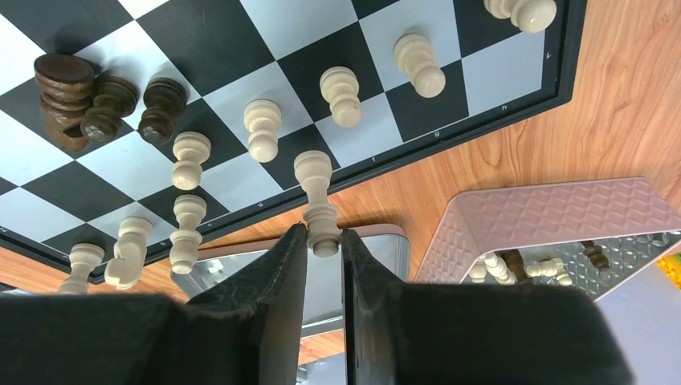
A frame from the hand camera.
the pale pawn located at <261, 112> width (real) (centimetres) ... 1.2
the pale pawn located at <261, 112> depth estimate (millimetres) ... 147
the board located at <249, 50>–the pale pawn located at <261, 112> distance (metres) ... 0.025
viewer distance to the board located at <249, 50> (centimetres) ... 13.3
